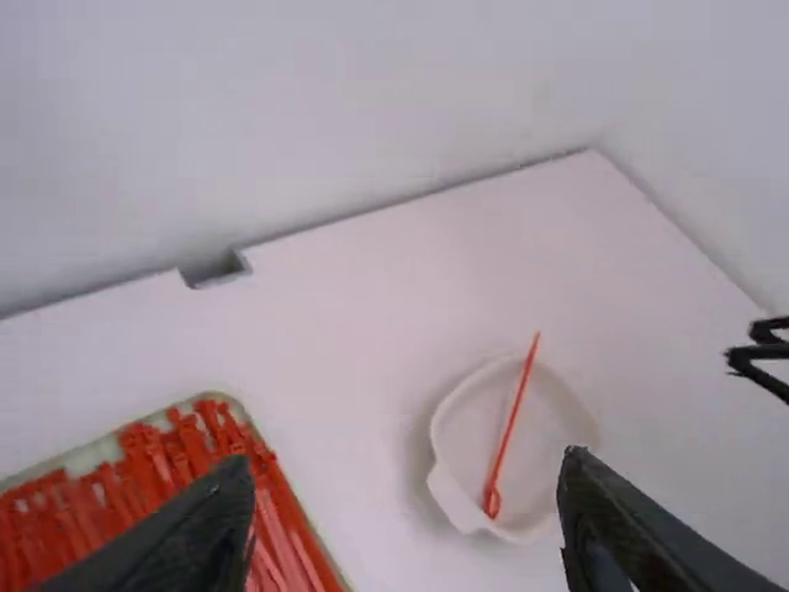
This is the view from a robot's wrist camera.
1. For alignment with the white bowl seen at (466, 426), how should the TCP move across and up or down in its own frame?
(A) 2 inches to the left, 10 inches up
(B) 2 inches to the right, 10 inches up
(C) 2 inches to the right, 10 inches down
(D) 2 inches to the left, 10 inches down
(C) 2 inches to the right, 10 inches down
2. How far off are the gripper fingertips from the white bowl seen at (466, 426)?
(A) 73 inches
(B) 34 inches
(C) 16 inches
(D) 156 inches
(C) 16 inches
